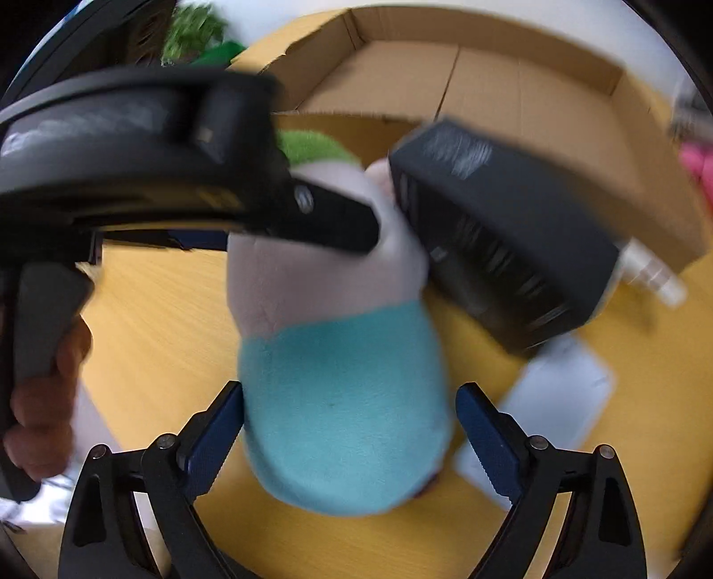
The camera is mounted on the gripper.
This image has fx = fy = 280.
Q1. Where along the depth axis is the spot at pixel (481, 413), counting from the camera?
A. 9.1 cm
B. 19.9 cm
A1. A.

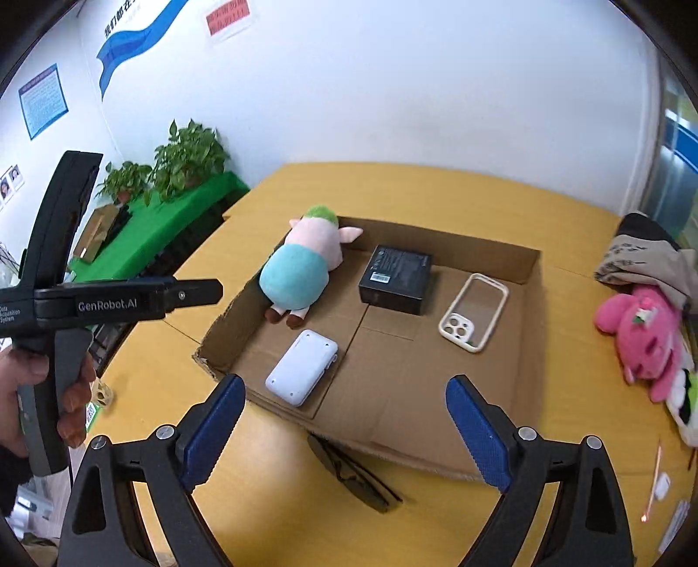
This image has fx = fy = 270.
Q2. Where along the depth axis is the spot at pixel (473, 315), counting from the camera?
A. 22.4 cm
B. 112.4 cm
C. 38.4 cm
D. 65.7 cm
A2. C.

